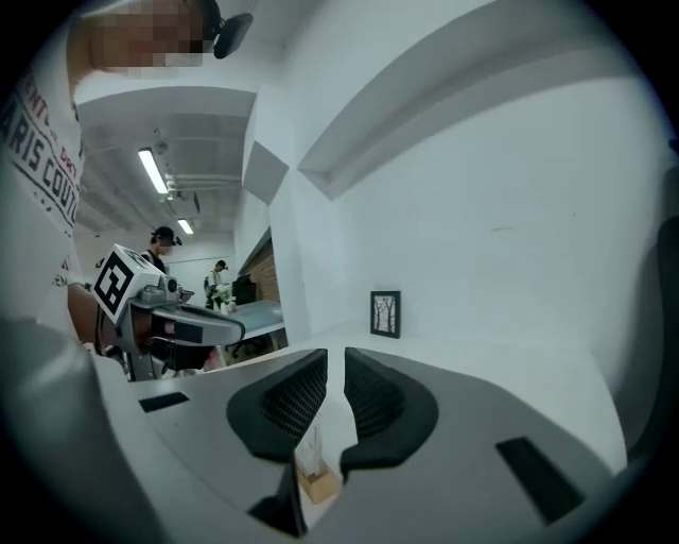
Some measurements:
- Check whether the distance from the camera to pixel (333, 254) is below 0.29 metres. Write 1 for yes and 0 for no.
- 0
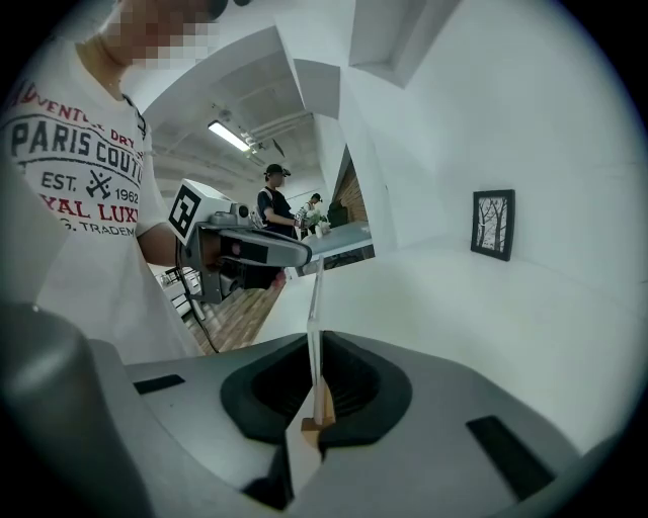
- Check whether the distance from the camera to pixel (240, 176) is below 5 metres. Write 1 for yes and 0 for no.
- 1
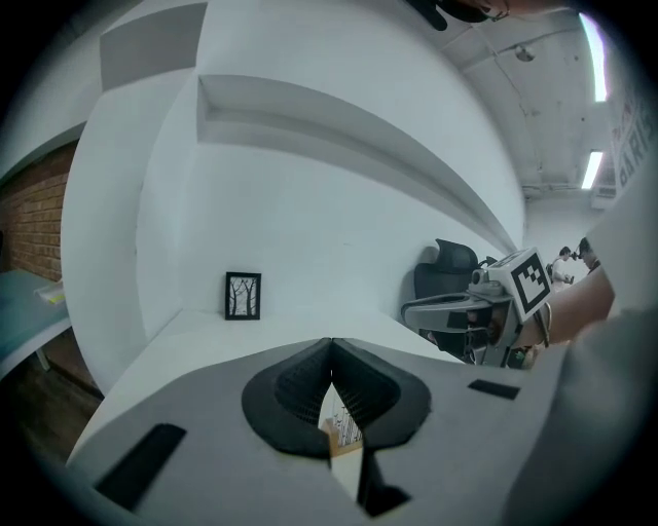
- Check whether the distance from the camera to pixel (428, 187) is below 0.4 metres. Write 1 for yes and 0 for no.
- 0
